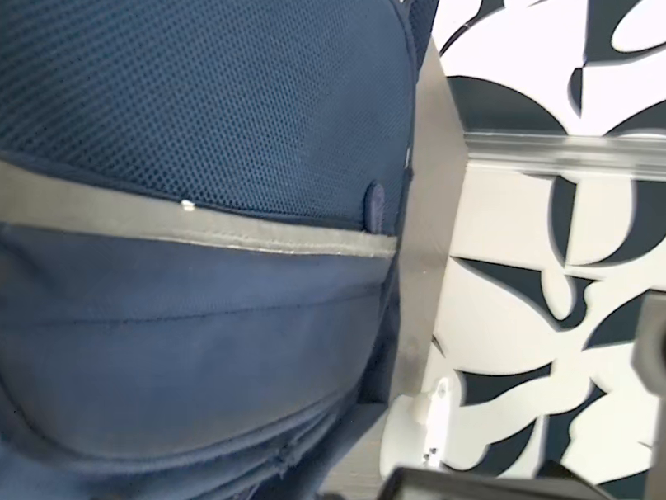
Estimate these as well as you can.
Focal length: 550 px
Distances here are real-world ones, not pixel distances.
The Euclidean distance from pixel (465, 149) to pixel (350, 175) measures 59.0 centimeters.
The Euclidean distance from pixel (518, 63) to pixel (624, 159) measures 20.4 centimeters.
The Euclidean distance from pixel (238, 205) to pixel (46, 90) measures 7.4 centimeters.
For pixel (624, 159) versus pixel (238, 205), the deeper object is pixel (624, 159).
In this image, the depth of pixel (350, 175) is roughly 23.3 centimeters.
The range from the camera to pixel (46, 90) is 9.8 centimeters.
The distance from the camera to pixel (584, 87) is 71.0 centimeters.
The camera sees pixel (465, 149) at a depth of 79.2 centimeters.
